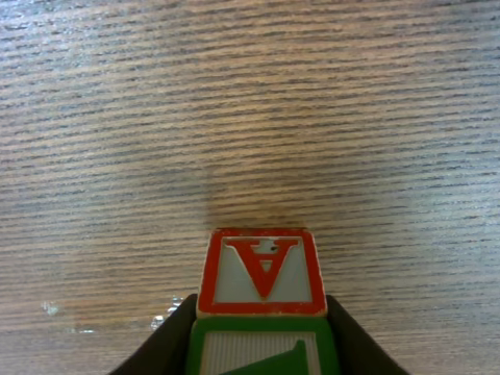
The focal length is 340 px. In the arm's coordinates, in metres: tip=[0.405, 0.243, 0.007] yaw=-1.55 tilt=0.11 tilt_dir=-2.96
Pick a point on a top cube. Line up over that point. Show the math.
Top cube: at (260, 277)
Where the gripper would land: (260, 265)
Offset right in the picture ≈ -0.001 m
Offset up in the picture ≈ 0.018 m (measured in the arm's xy plane; from this camera angle, the point appears below the landing spot)
Picture right, in the arm's axes = (cos(yaw), sin(yaw)) = (cos(-1.55), sin(-1.55)) = (0.021, -1.000)
Picture up, in the arm's axes = (-sin(yaw), cos(yaw)) = (1.000, 0.021)
Move = offset right × picture right + offset up × picture up = -0.001 × (0.021, -1.000) + 0.018 × (1.000, 0.021) = (0.018, 0.001) m
Target = tip + move = (0.405, 0.243) + (0.018, 0.001) = (0.423, 0.244) m
Length of the move = √(0.018² + 0.001²) = 0.018 m
Lined up to begin with (within 0.02 m)? 0.018 < 0.02, so yes
